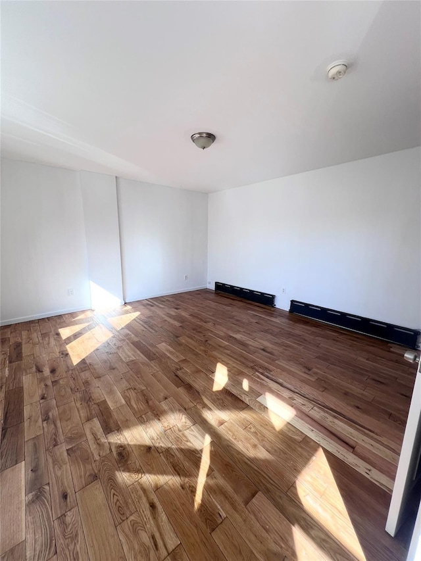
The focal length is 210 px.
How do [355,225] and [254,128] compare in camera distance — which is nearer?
[254,128]

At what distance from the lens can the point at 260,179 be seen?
13.1ft

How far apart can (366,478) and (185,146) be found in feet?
10.9

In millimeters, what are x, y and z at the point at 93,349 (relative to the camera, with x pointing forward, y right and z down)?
(2521, -1440, 847)

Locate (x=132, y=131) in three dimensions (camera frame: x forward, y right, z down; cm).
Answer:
(217, -82, -157)

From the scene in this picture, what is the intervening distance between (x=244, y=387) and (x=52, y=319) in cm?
334

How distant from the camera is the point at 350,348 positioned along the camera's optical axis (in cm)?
260

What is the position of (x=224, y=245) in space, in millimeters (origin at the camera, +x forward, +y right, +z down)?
(5062, 348, -859)

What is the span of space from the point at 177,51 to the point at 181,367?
2.51m

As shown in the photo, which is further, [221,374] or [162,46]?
[221,374]

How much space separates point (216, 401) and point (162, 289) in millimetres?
3489

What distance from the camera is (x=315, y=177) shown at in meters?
3.36

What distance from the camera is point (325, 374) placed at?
211 cm

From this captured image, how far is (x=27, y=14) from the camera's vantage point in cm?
105

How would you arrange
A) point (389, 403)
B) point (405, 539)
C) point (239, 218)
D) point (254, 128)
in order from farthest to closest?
1. point (239, 218)
2. point (254, 128)
3. point (389, 403)
4. point (405, 539)

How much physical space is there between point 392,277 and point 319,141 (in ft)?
6.59

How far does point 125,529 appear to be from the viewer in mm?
958

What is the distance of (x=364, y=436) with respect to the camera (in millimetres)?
1457

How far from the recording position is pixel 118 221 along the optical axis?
402 cm

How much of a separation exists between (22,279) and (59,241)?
0.82 meters

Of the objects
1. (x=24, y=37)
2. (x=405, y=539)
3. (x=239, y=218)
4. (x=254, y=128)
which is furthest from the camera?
(x=239, y=218)

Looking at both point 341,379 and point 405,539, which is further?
point 341,379

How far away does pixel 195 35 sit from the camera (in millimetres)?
1164
